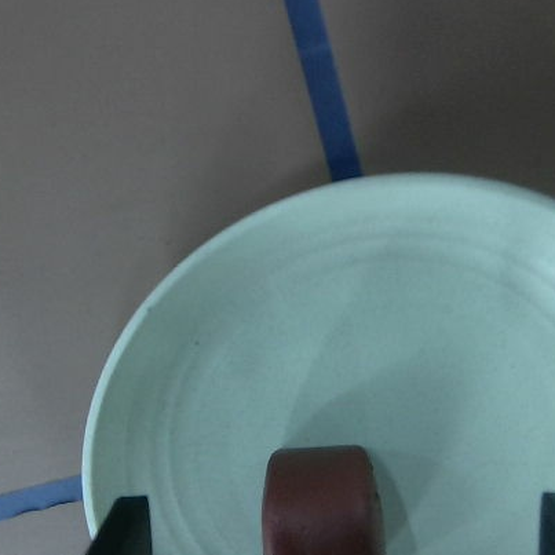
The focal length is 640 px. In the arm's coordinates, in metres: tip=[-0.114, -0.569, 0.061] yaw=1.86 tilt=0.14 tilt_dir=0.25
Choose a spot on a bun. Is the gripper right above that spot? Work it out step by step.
Bun: pixel (320, 526)
Going straight down, the gripper lands at: (329, 408)
Offset right in the picture ≈ -0.004 m
Offset up in the picture ≈ -0.022 m
Picture right, in the arm's axes = (cos(yaw), sin(yaw)) = (cos(1.86), sin(1.86)) = (-0.285, 0.958)
Picture up, in the arm's axes = (-sin(yaw), cos(yaw)) = (-0.958, -0.285)
Move = offset right × picture right + offset up × picture up = -0.004 × (-0.285, 0.958) + (-0.022) × (-0.958, -0.285) = (0.022, 0.002) m
Goal = tip + move = (-0.114, -0.569) + (0.022, 0.002) = (-0.092, -0.567) m
Length of the move = √(0.022² + 0.002²) = 0.022 m
Lined up (within 0.02 m)? 0.022 ≥ 0.02, so no
